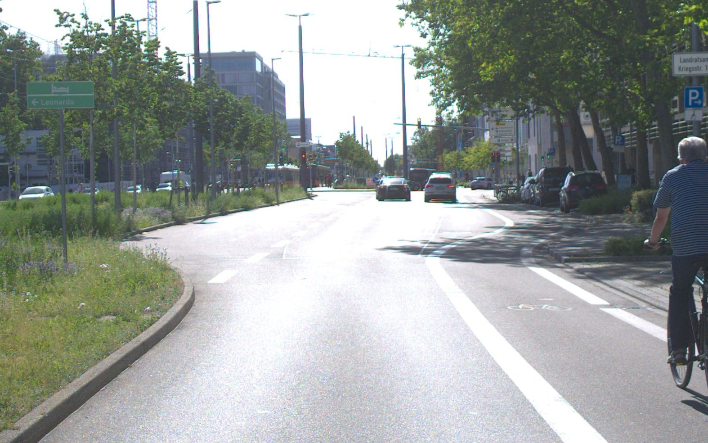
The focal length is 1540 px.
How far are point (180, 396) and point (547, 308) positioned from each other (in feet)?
27.1

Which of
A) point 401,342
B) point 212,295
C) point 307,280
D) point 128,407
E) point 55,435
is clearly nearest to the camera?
point 55,435

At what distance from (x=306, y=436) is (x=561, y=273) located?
16.2m

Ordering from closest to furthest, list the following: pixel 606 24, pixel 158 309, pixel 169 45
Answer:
pixel 158 309, pixel 169 45, pixel 606 24

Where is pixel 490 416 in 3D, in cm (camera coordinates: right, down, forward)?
(88, 125, 997)

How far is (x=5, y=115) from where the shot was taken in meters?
74.0

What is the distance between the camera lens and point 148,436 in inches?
361

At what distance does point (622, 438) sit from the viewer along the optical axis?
9.12 m

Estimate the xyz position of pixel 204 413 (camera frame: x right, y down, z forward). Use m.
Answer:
(-0.98, 1.25, 10.13)

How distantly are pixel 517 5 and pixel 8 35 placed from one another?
33494 millimetres

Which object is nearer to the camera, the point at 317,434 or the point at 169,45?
the point at 317,434

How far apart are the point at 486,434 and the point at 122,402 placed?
2.84 meters

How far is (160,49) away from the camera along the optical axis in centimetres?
4697

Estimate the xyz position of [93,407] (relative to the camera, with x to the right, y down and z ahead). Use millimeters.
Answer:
(-1745, 1237, 10354)

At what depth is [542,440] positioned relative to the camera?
9077 millimetres

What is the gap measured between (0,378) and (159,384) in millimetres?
1286

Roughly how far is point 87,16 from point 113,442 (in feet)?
104

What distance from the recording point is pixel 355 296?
67.3 feet

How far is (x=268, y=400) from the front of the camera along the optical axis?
35.5 feet

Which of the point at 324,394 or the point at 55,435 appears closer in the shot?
the point at 55,435

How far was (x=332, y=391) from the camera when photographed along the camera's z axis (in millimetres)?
11294

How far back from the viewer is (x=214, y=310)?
18.2m

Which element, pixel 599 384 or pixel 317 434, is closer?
pixel 317 434
